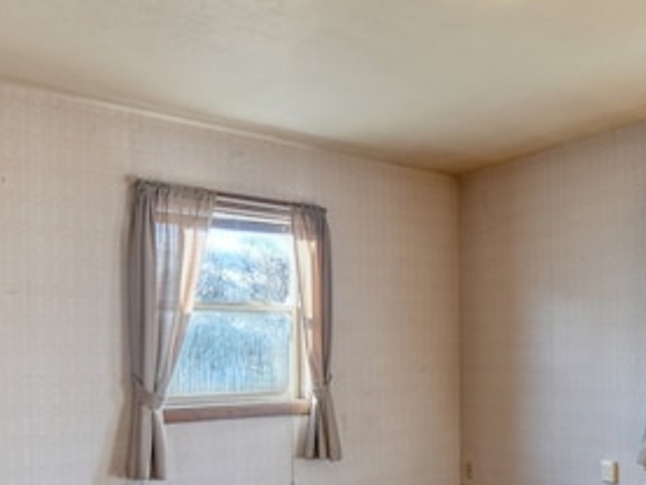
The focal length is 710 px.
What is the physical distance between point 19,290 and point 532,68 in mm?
2913

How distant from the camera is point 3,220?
422cm

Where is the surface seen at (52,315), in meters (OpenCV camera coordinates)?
(-1.41, 0.42, 4.26)

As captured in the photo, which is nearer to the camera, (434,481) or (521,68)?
(521,68)

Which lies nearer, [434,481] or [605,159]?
[605,159]

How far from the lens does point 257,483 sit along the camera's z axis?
4.63 metres

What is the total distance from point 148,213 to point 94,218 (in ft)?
0.91

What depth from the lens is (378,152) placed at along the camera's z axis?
204 inches

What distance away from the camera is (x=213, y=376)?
4.65m

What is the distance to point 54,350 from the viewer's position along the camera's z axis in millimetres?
4233

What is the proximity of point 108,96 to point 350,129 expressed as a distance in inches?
53.1

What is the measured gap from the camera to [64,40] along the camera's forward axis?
3633mm

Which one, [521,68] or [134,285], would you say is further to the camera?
[134,285]

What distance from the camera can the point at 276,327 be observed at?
16.1 feet

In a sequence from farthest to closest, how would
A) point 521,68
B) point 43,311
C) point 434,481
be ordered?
point 434,481, point 43,311, point 521,68

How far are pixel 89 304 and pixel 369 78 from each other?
2003 millimetres

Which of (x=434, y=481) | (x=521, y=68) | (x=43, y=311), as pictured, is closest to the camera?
(x=521, y=68)

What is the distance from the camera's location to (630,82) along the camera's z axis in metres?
3.62

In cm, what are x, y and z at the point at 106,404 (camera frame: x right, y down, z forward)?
(-118, 93, 430)

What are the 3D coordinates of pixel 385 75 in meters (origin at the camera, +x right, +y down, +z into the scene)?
(0.34, -0.84, 3.75)

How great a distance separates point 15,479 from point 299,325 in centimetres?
180

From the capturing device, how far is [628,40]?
10.3 ft

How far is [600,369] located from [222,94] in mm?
2766
